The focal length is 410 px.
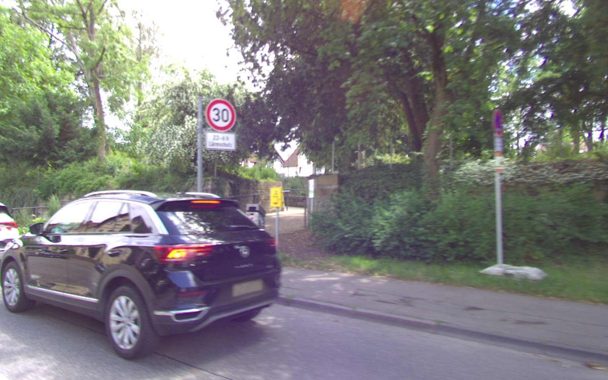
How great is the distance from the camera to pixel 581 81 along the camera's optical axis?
778cm

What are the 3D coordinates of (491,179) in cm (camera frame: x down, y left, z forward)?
(-24, -429, 987)

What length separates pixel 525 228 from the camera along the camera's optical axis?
7.86 meters

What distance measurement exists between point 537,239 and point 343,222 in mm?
3530

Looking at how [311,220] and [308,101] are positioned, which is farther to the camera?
[308,101]

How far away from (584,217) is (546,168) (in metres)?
1.66

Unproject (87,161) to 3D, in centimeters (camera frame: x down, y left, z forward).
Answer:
(-142, 1093, 1978)

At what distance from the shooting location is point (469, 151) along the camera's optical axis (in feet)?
36.5

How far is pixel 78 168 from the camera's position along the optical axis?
18322 mm

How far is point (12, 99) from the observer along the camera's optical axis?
885 inches

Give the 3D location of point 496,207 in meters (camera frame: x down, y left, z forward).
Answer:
(0.33, -3.73, 8.35)

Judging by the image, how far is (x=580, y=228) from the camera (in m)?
7.70

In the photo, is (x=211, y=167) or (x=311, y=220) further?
(x=211, y=167)

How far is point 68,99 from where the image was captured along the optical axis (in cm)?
2003

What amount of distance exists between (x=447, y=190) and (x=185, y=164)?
402 inches

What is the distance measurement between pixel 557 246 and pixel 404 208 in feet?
8.69

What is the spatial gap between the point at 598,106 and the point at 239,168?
1189 centimetres

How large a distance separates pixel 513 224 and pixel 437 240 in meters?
1.33

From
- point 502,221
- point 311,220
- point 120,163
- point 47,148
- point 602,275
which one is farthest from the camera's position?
point 47,148

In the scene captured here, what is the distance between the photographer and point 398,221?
326 inches

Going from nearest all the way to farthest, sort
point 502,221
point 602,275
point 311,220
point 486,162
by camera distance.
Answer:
point 602,275 < point 502,221 < point 311,220 < point 486,162

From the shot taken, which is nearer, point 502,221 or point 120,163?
point 502,221

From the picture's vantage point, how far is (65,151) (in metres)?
19.8
